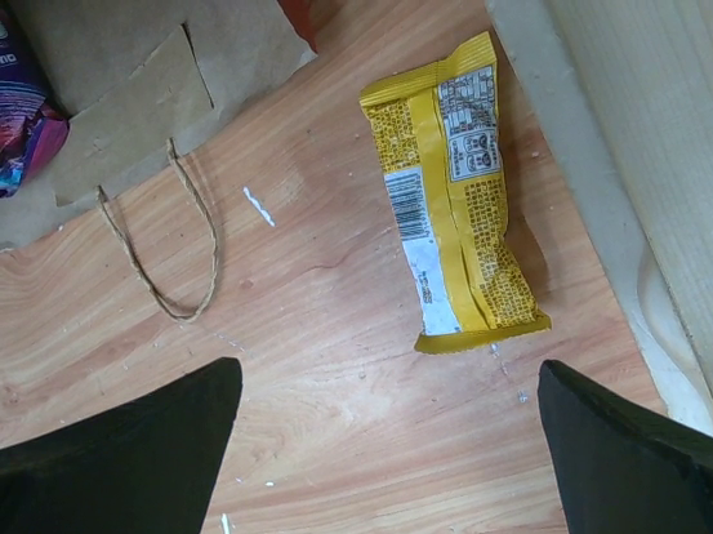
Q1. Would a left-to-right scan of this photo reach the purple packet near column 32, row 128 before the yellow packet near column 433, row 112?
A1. Yes

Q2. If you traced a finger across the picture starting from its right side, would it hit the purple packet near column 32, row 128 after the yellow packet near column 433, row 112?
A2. Yes

